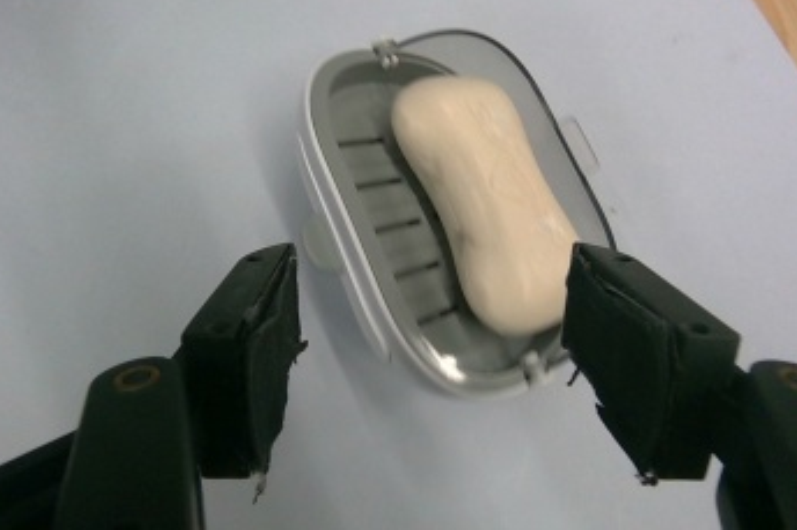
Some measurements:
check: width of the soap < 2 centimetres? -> no
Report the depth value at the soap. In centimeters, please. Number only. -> 16.6
